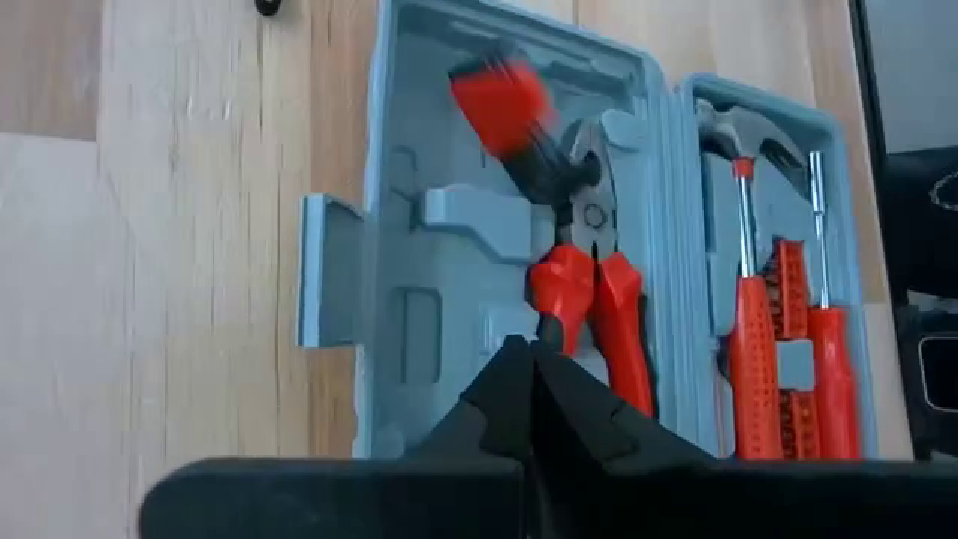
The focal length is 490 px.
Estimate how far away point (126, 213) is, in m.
0.14
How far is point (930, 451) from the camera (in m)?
0.29
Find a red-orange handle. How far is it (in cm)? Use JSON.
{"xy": [836, 402], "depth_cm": 23.3}
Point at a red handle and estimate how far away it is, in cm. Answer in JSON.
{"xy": [617, 328], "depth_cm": 18.4}
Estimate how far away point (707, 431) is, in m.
0.20
